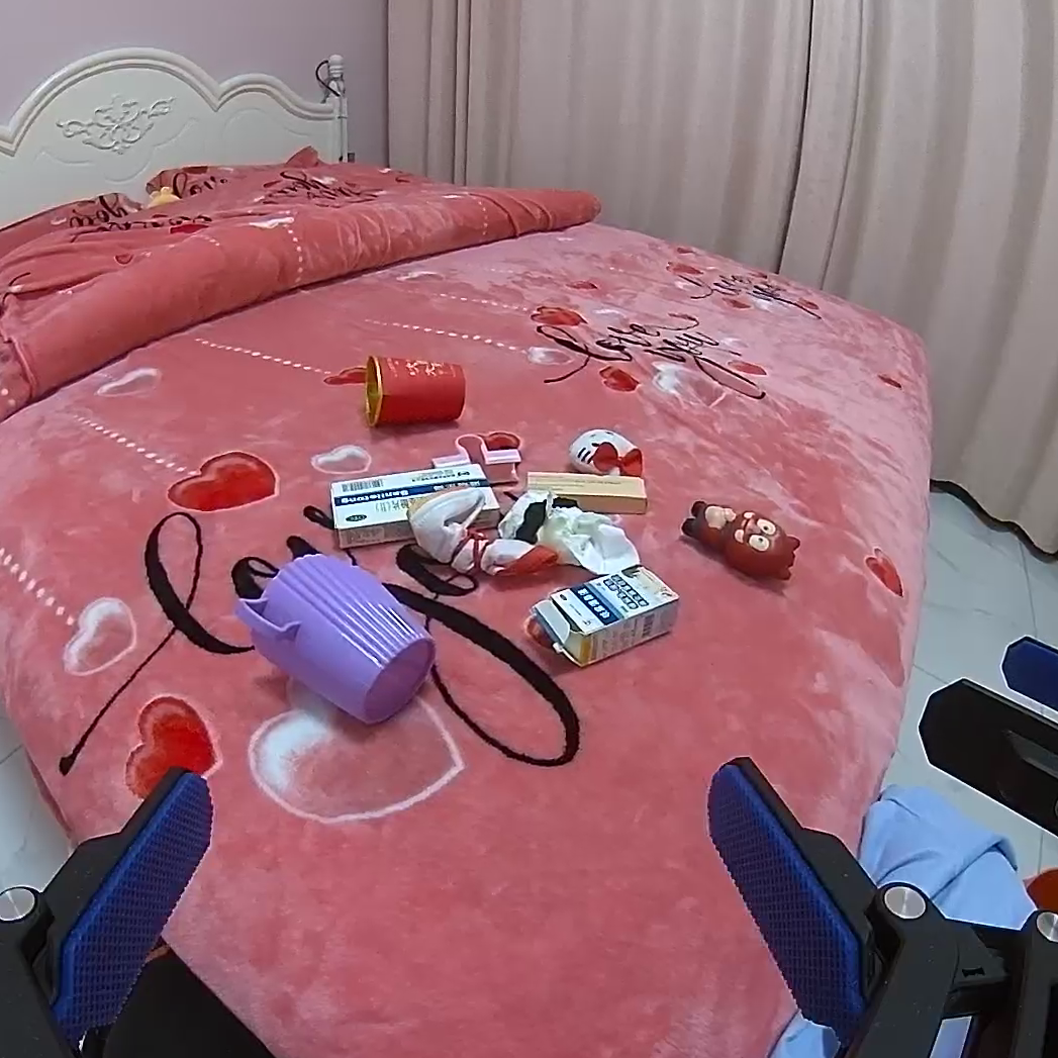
Q1. What distance is there between the light blue cloth located at (918, 841) and the ribbed purple cup located at (322, 621)?
(A) 8 in (B) 14 in
A1. (B) 14 in

Q2. Can u tell how long the ribbed purple cup located at (322, 621) is
A rough figure will do.
A2. 4 in

Q3. Tell me how far into the scene the ribbed purple cup located at (322, 621) sits, measured from the camera.
(A) 4 in (B) 2 in (C) 11 in (D) 6 in
A3. (C) 11 in

Q4. Which is the far one, the light blue cloth located at (918, 841) or the pink clip located at (497, 453)?
(A) the light blue cloth (B) the pink clip
A4. (B) the pink clip

